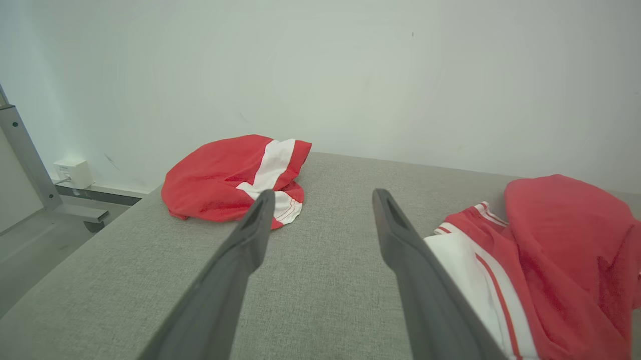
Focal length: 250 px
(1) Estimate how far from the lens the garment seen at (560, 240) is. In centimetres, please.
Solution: About 24.7 centimetres.
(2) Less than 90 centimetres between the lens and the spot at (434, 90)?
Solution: Yes.
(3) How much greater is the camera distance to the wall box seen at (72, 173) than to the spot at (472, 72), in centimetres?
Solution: About 22.7 centimetres.
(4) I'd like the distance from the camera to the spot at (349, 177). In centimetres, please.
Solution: About 40.4 centimetres.
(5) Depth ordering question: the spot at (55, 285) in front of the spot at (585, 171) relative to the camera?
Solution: Yes.
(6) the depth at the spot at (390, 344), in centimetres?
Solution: About 19.1 centimetres.
